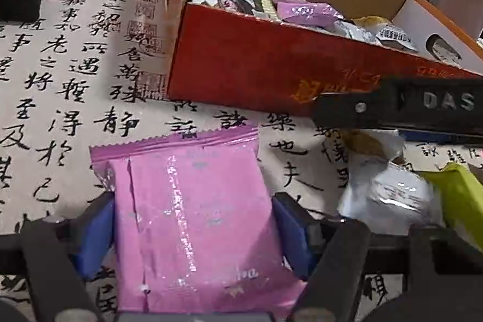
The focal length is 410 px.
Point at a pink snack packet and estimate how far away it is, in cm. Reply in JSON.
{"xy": [195, 227], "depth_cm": 13.2}
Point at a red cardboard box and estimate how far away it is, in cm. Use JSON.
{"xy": [231, 60], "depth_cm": 25.8}
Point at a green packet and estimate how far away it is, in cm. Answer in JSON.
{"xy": [471, 210], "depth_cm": 21.3}
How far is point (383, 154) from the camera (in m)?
0.236
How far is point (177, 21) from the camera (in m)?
0.245
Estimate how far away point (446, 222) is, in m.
0.227
